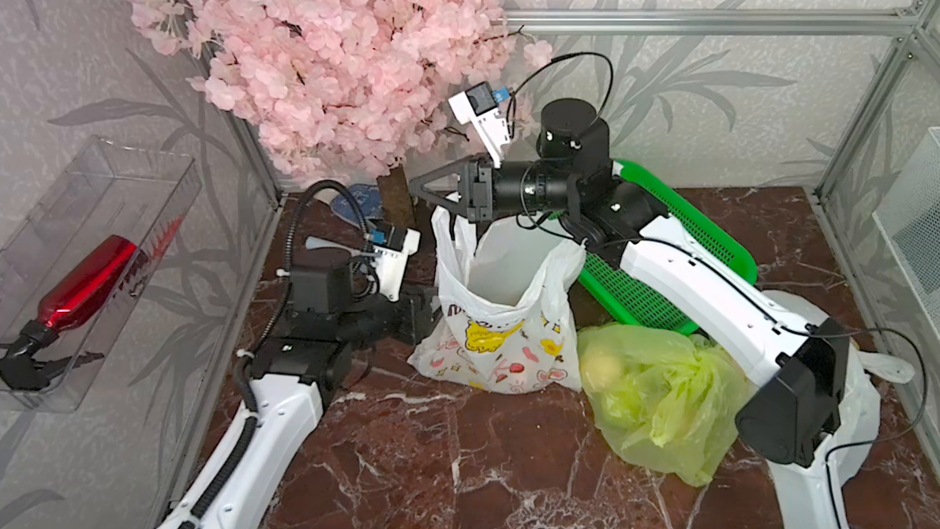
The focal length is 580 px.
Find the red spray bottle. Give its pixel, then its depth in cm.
(82, 292), 64.3 cm
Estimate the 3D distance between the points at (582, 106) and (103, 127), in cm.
66.3
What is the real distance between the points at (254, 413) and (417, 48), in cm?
46.8
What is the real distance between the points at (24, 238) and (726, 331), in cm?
77.2
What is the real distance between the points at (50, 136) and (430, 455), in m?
0.647
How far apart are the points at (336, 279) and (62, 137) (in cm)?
41.7
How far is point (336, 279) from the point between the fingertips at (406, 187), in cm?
12.7
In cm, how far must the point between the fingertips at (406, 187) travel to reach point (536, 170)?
15.1
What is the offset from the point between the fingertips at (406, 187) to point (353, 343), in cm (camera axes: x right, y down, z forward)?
-6.1, 17.9, 0.6
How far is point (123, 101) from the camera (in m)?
0.831
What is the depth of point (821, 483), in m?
0.577
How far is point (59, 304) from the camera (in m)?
0.625
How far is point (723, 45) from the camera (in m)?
1.029
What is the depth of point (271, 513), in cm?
82.8
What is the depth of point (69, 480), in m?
0.732
